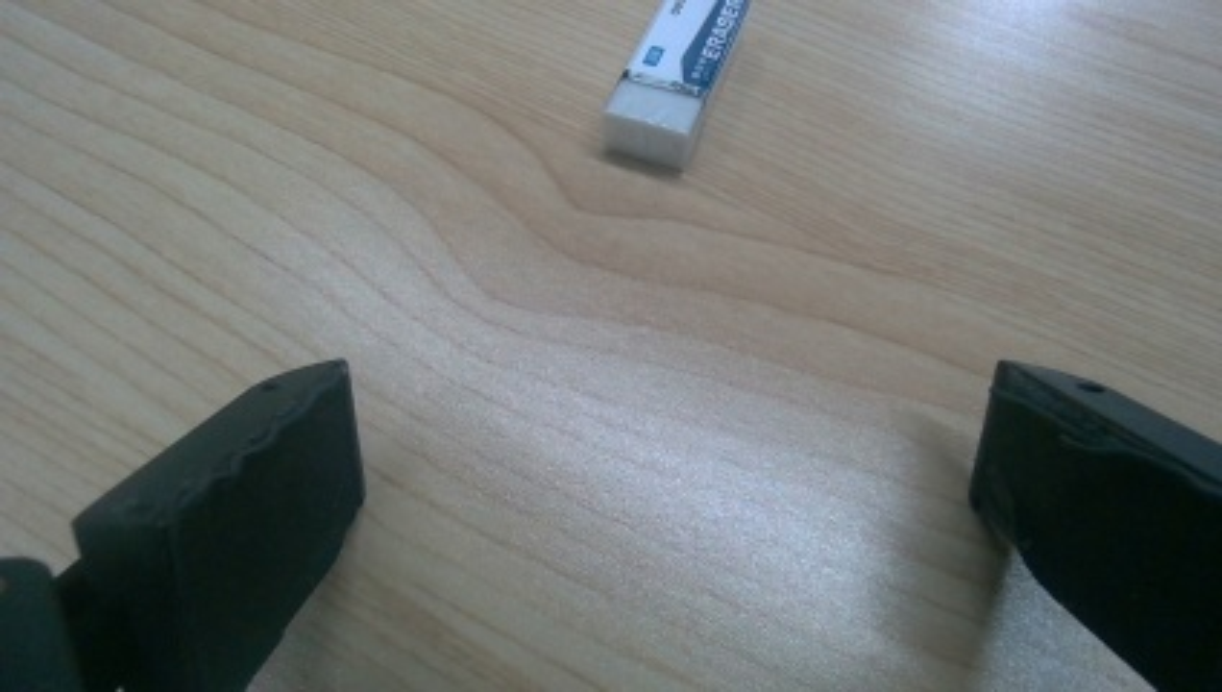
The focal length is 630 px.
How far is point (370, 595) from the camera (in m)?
0.090
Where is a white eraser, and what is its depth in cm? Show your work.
Position in the image: (684, 70)
Endpoints: (631, 57), (714, 90)
Size in the image = √((714 - 631)² + (90 - 57)²) = 89 px
True size ≈ 1.8 cm
Depth = focal length · true size / size in the image = 630 · 1.8 / 89 = 12.7 cm
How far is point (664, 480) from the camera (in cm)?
9.8
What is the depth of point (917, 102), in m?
0.134
